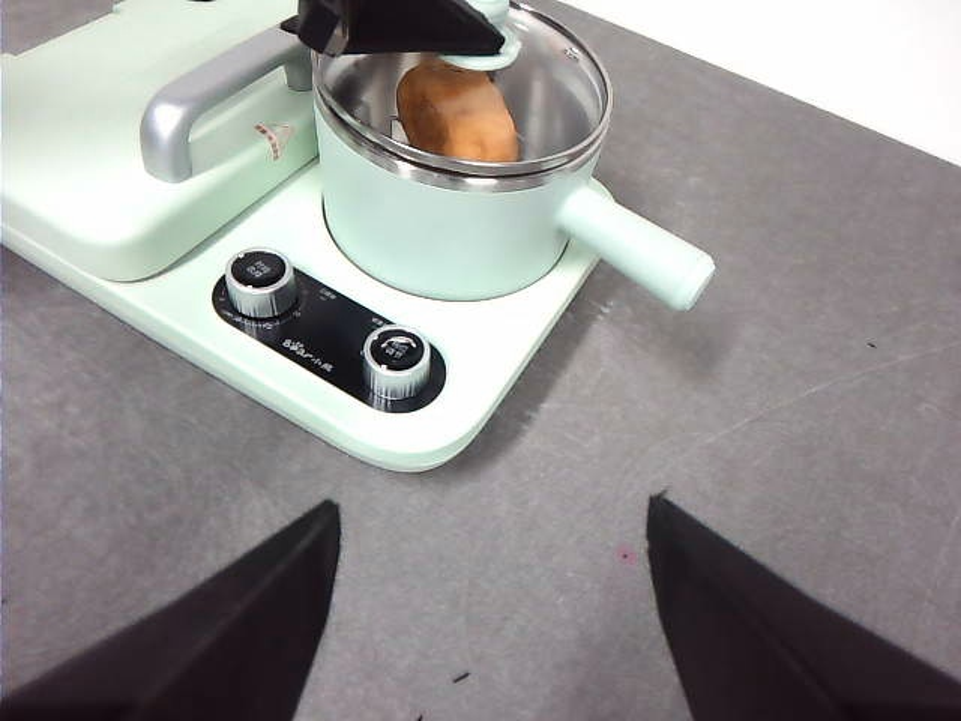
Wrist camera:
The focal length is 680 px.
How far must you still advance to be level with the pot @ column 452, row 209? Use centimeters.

I'd say 22.8 centimeters.

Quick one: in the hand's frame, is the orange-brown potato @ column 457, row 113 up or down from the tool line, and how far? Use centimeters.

Move the gripper 6.3 centimeters up.

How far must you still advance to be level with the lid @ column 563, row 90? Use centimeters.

I'd say 30.9 centimeters.

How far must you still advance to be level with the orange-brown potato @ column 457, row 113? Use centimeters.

I'd say 27.3 centimeters.

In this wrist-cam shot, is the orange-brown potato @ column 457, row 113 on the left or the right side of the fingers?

Left, judging by the image.

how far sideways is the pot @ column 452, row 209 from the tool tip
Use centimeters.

It's 2.0 centimeters to the left.

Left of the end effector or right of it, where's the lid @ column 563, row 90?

Easy: right.

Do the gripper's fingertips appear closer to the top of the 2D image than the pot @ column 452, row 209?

No.

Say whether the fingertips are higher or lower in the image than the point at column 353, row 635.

The fingertips are higher in the image.

